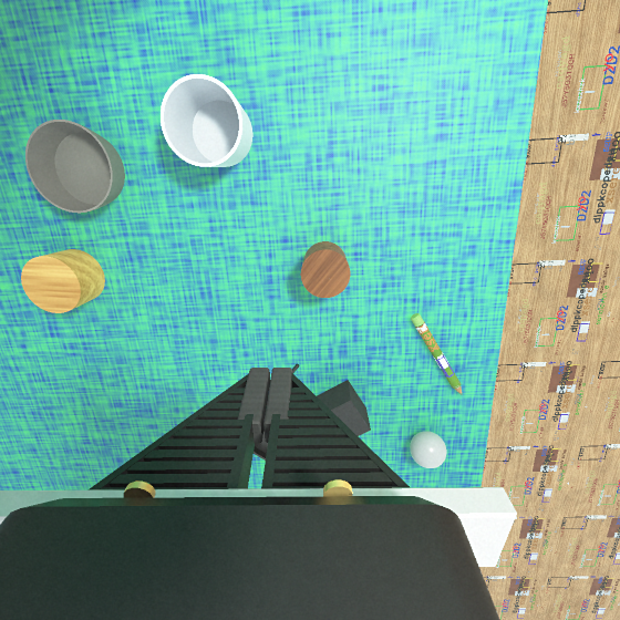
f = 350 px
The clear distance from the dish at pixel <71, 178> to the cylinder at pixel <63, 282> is 1.6 in.
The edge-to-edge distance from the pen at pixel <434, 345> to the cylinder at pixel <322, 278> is 3.2 in.
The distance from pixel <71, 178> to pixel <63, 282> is 3.7 in.
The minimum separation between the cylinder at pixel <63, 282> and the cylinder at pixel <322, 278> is 7.9 in.
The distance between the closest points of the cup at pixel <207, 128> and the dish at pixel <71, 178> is 2.4 in.
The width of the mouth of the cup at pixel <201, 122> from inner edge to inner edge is 2.2 in.
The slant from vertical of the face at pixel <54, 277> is 90°.
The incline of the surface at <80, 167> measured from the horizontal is 0°.
